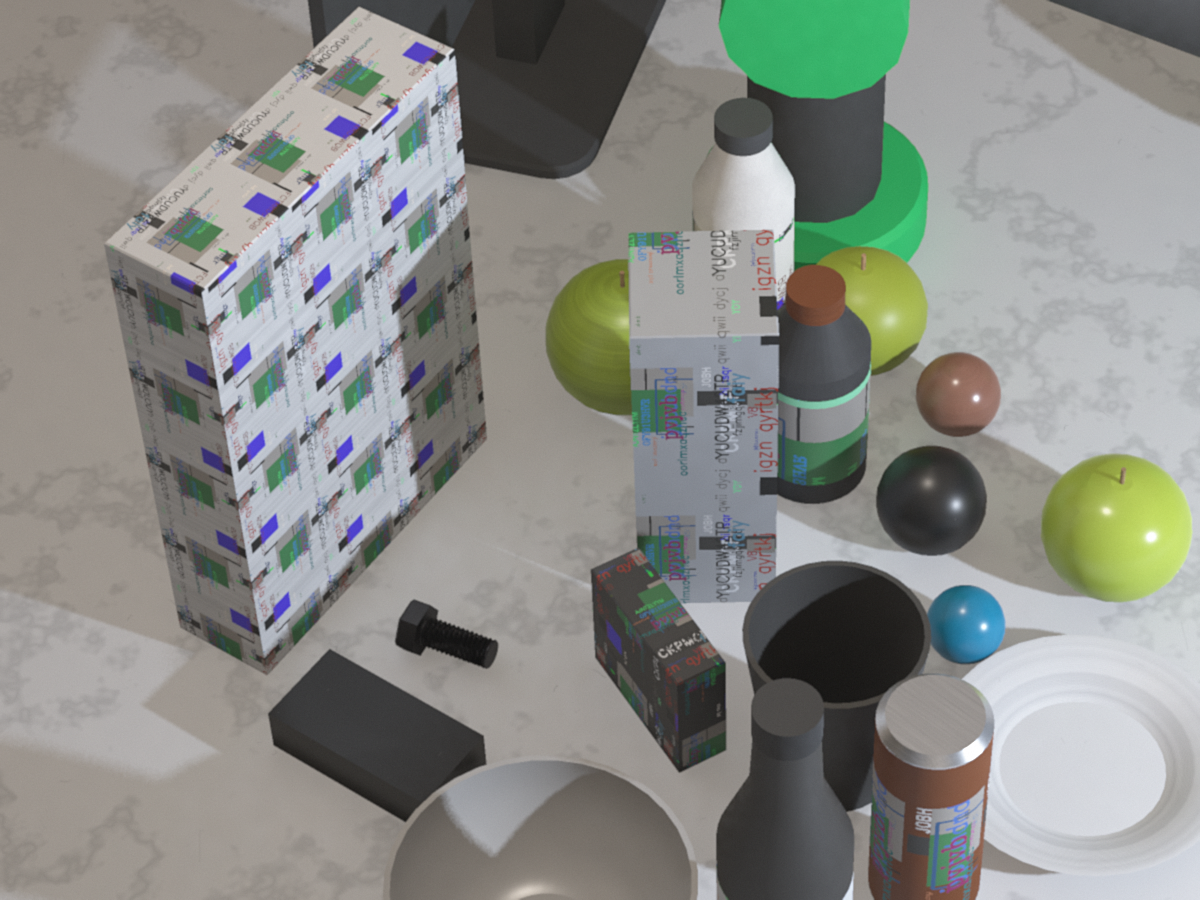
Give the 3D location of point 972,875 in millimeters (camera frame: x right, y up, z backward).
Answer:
(173, -198, -1587)

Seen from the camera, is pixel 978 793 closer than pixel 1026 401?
Yes

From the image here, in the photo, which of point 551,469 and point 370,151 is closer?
point 370,151

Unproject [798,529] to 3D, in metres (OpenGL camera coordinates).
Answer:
(0.103, -0.041, -1.770)

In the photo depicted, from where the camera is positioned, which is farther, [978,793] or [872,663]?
[872,663]

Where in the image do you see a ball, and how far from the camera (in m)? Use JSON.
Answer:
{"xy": [966, 624], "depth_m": 1.680}

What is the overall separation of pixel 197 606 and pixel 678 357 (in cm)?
29.0

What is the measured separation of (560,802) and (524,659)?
4.58 inches

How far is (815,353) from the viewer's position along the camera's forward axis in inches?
67.21

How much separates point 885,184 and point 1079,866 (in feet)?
1.472

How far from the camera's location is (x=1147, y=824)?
1.633 m

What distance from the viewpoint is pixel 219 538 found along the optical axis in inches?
64.99

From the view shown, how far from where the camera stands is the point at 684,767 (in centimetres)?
166.8

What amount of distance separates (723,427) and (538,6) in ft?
1.408

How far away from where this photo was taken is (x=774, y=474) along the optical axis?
5.460 feet

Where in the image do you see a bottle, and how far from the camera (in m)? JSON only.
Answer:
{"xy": [785, 809], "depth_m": 1.433}

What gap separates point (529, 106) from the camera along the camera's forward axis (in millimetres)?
1975

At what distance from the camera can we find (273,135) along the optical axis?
1.574m

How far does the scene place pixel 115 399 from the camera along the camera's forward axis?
1846 millimetres
